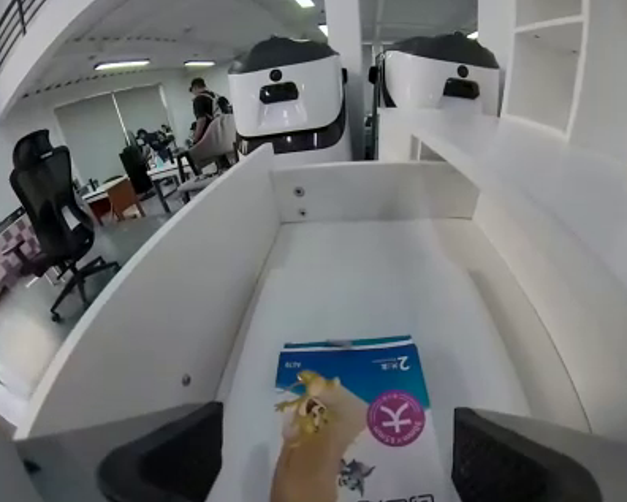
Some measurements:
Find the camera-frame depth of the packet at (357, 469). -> 8.3 centimetres
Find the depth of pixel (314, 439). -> 9.9 centimetres
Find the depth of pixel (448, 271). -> 22.0 centimetres
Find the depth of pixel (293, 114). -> 103.8 centimetres
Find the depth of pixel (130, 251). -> 201.4 centimetres
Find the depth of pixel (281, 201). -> 34.5 centimetres
